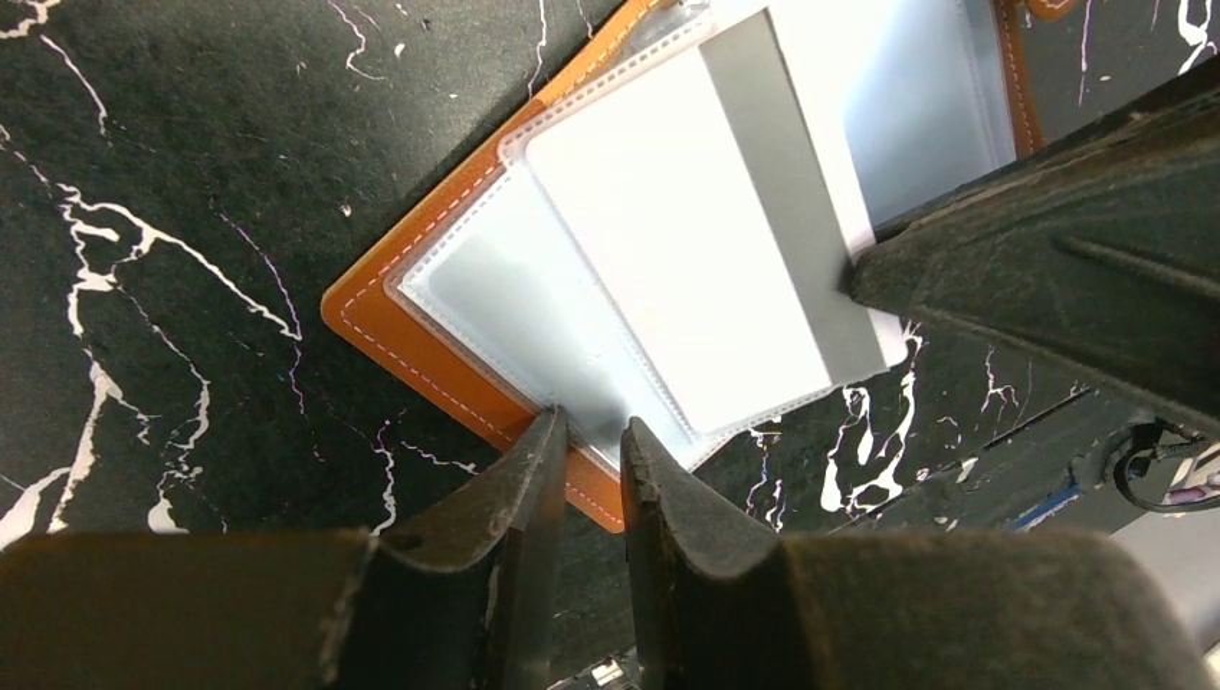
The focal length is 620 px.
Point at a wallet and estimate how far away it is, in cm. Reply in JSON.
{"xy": [662, 209], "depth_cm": 12.4}
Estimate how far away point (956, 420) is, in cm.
23.2
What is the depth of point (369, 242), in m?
0.117
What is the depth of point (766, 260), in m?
0.132
